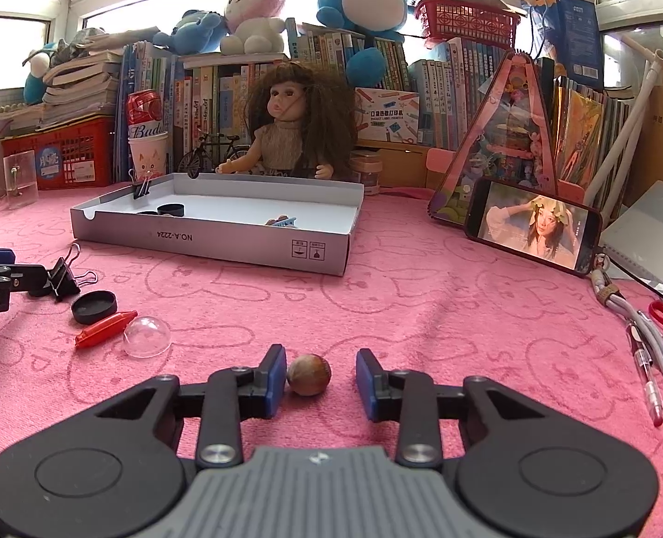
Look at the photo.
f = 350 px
**Assess if the little brown nut near <309, 374> is at a larger distance from the camera than the spot at pixel <66, 223>.**
No.

**Assess if the spot at pixel <334, 64> is at a larger distance from the camera than the spot at pixel <113, 269>.**
Yes.

**Assess if the spot at pixel <75, 138> is at a larger distance from the camera than the spot at pixel <531, 375>.**
Yes.

**Assess if the spot at pixel <458, 332> is at a larger distance from the camera than the spot at pixel <165, 79>.**
No.

